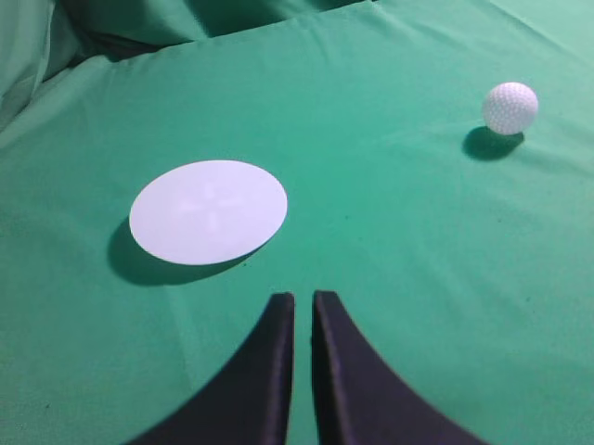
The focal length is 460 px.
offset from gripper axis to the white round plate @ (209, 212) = left 7 cm, down 6 cm
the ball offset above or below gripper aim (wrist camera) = up 2 cm
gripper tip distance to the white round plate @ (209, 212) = 24 cm
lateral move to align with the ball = right 16 cm
